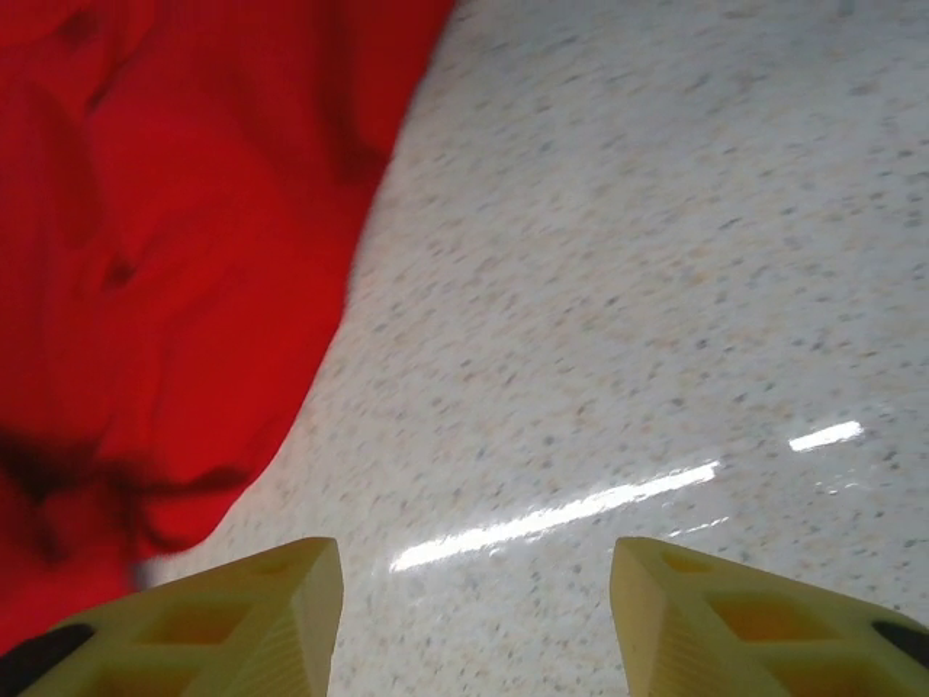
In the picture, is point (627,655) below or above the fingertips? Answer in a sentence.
In the picture, point (627,655) is below the fingertips.

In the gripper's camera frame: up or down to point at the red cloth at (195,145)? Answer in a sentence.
In the camera picture, the jaws need to travel toward the red cloth at (195,145) by going up.

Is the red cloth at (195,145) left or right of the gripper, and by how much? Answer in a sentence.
I need to move sideways to line up with the red cloth at (195,145), and the move is 0.094 meters left.

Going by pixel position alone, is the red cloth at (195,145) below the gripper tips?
No.

